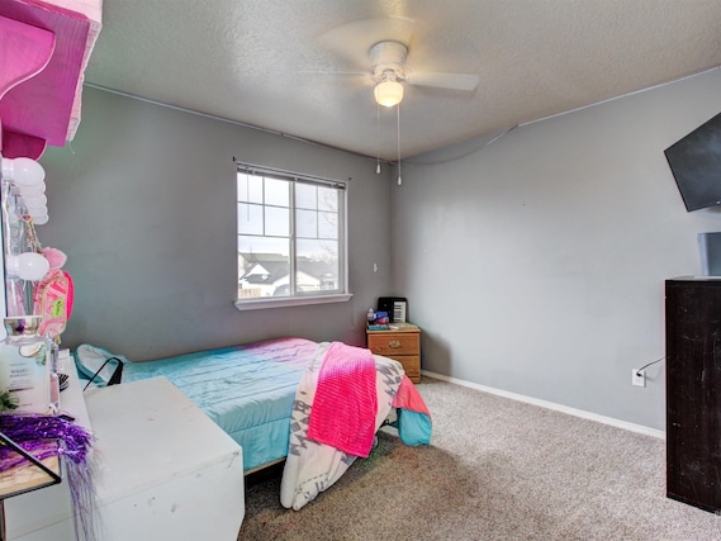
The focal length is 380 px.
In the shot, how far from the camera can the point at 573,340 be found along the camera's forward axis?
2950 mm

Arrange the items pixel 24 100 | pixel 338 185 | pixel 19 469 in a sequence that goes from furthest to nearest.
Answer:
pixel 338 185
pixel 24 100
pixel 19 469

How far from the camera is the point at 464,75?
212 cm

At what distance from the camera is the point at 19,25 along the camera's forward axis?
59 centimetres

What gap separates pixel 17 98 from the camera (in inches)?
36.2

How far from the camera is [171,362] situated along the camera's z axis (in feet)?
8.72

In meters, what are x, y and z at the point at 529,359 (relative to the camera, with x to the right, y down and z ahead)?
(1.44, 0.76, 3.21)

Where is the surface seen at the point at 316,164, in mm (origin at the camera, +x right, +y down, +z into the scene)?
(-433, -1044, 3735)

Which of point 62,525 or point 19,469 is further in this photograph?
point 62,525

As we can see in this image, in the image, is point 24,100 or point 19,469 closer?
point 19,469

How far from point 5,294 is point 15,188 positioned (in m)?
0.43

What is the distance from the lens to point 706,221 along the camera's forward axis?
7.66 feet

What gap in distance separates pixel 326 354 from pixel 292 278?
57.3 inches

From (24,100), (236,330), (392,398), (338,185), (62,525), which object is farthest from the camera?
(338,185)

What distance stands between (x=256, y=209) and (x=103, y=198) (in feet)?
3.72

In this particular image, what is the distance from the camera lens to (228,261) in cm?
318

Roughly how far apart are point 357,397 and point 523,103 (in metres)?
2.40

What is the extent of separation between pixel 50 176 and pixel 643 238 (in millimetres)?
3929

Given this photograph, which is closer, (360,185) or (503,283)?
(503,283)

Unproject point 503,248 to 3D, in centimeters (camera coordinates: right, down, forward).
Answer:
(129, -19, 339)

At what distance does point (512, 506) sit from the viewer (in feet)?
6.09

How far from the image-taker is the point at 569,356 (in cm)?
297

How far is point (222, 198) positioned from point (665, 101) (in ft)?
10.8
